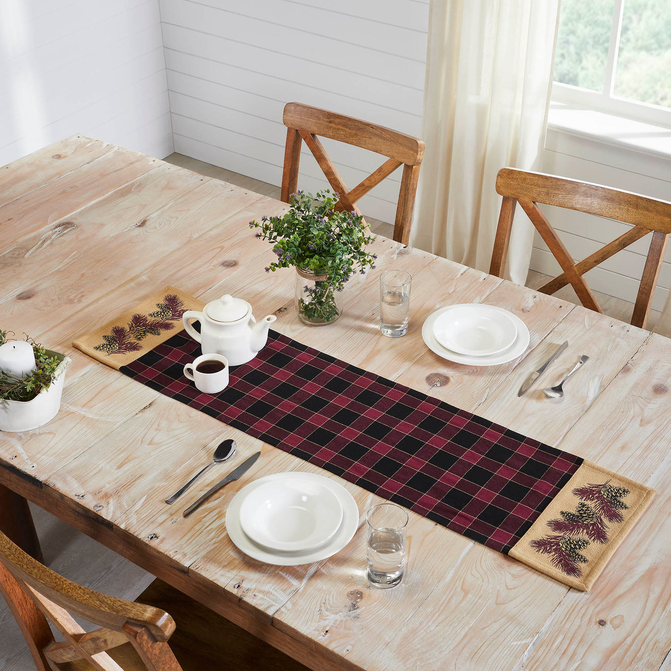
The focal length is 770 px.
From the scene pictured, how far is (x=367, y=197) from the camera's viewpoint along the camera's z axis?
12.0ft

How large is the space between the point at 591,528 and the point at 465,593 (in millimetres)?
253

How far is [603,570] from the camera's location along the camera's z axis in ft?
3.81

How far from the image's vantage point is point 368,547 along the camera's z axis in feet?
3.74

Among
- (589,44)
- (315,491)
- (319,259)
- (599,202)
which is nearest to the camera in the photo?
(315,491)

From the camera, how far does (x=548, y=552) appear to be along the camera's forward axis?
118 centimetres

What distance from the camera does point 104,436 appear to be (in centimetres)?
139

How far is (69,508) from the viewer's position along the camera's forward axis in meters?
1.29

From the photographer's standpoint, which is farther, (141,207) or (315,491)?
(141,207)

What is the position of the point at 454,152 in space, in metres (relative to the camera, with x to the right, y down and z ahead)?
(0.47, -0.72, 3.02)

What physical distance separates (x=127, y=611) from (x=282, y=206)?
1372 mm

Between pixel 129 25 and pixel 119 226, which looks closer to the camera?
pixel 119 226

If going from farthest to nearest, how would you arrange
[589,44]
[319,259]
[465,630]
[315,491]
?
[589,44] → [319,259] → [315,491] → [465,630]

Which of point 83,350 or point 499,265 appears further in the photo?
point 499,265

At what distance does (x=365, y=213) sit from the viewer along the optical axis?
3.70 meters

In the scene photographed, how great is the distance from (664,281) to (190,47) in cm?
252

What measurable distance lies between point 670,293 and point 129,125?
2.67 meters

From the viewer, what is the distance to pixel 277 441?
4.54ft

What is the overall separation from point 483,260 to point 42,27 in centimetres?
212

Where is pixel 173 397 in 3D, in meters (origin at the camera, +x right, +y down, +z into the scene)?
(-0.31, 0.12, 1.49)

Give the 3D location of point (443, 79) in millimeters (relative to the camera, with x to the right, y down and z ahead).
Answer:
(415, -982, 2953)

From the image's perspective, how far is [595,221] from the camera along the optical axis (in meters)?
3.00

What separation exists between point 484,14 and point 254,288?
5.20ft
